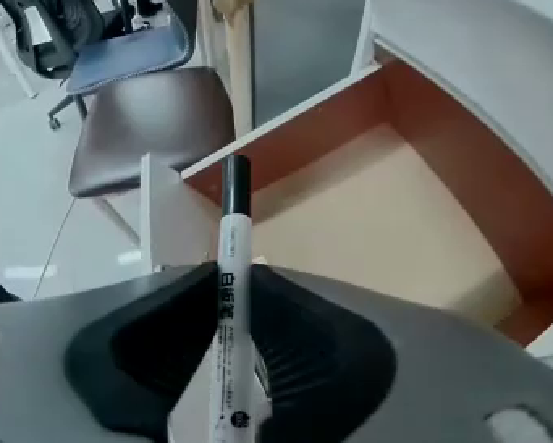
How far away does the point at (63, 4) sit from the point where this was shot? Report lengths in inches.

approx. 16.0 in

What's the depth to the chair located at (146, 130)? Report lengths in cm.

approx. 38.5 cm

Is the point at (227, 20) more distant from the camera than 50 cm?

nope

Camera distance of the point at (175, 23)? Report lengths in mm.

approx. 441 mm

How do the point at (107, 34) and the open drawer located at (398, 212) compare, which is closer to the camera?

the open drawer located at (398, 212)

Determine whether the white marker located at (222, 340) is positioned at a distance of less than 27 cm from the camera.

yep

